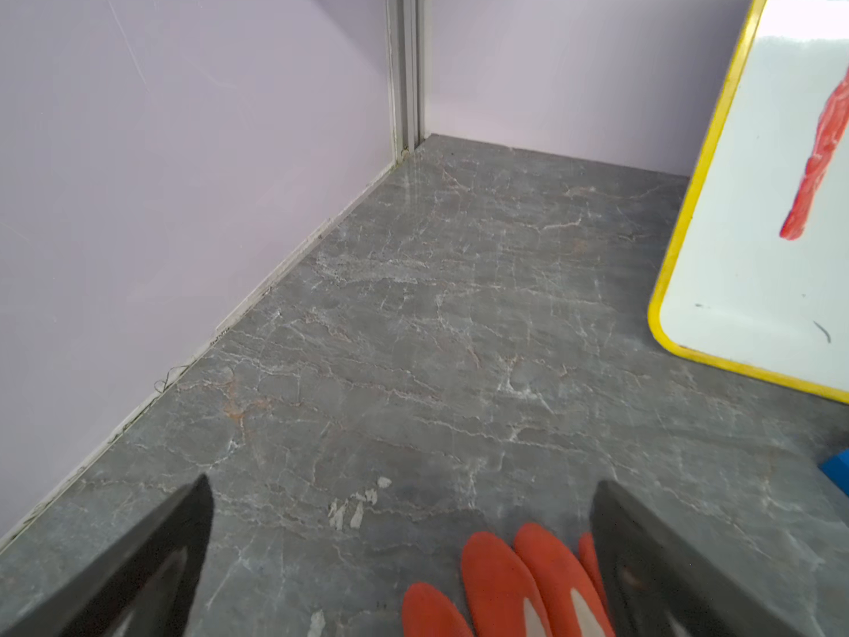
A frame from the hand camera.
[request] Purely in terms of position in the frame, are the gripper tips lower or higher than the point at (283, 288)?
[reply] lower
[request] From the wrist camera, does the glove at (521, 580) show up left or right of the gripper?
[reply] right
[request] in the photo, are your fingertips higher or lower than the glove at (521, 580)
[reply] higher
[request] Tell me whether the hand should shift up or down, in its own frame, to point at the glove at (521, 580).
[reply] down
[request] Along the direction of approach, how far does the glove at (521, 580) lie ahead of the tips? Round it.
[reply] 3cm
